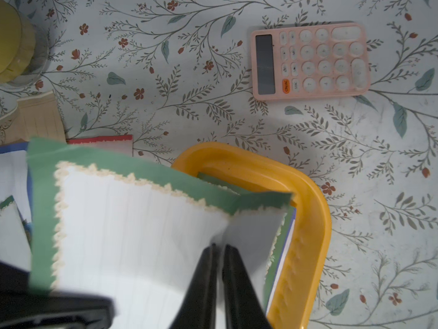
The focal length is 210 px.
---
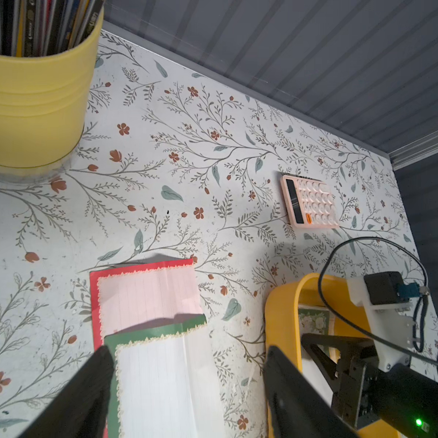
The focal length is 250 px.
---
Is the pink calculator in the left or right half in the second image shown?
right
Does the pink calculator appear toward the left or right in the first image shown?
right
